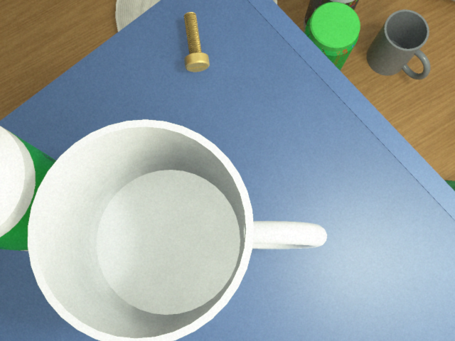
I want to know how far pixel (379,251) is from the bolt at (194,45). Measure in mm. Answer in JSON. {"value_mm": 166}
I want to know how far pixel (166,159) is from the mug at (403,35). Measure in mm. Answer in JSON. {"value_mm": 634}
I want to know how far pixel (126,106) is from pixel (310,25). Measure in mm. Answer in JSON. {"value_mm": 425}
I want to know how far pixel (298,13) is from pixel (190,329). Measure in mm. Answer in JSON. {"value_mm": 718}
Between the bolt at (194,45) and the mug at (403,35), which is at greater depth? Answer in JSON. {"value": "mug"}
Give me the depth of pixel (379,251). Measure in mm. Answer in JSON. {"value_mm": 278}
Distance from camera: which is greater, pixel (126,106) or pixel (298,13)? Answer in JSON. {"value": "pixel (298,13)"}
depth from camera for pixel (190,329)
Measure in mm. Answer in JSON. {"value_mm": 180}
